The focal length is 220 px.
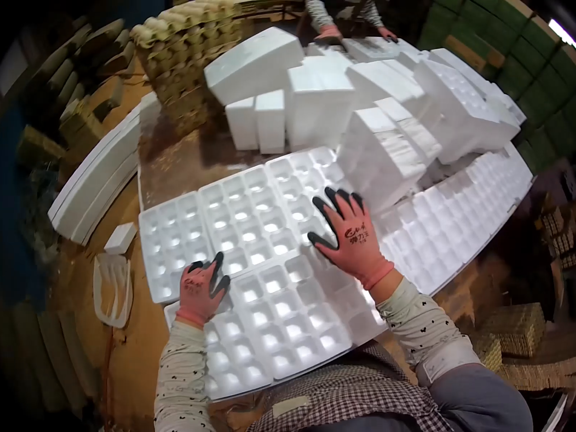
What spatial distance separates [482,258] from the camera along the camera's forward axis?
141.6 cm

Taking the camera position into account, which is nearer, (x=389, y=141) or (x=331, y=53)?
(x=389, y=141)

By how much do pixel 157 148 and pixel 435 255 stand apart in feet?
3.08

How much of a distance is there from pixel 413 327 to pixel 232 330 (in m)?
0.39

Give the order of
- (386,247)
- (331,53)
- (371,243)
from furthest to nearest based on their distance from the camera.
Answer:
(331,53), (386,247), (371,243)

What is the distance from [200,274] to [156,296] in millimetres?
147

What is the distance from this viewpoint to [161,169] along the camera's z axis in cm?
64.3

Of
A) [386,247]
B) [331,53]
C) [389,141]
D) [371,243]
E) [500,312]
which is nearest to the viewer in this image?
[371,243]

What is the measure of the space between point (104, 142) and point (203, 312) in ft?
5.41

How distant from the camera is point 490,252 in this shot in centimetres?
144.8

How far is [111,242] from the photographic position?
1.13 m

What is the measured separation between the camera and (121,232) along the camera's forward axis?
1.21 metres

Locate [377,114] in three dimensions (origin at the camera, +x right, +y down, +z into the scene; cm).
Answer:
(18.6, -21.8, 40.7)

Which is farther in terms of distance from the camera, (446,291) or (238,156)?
(446,291)

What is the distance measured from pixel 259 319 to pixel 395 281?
0.34 m

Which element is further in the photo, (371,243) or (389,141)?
(389,141)

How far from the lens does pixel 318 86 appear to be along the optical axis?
0.44m

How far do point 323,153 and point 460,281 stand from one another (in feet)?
5.37

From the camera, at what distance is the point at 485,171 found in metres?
0.59

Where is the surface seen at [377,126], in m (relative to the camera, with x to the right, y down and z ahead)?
(0.176, -0.180, 0.391)

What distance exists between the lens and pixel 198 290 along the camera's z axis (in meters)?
0.39

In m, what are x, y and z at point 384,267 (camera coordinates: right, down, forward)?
(0.151, 0.081, 0.318)

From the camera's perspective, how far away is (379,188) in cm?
45.5
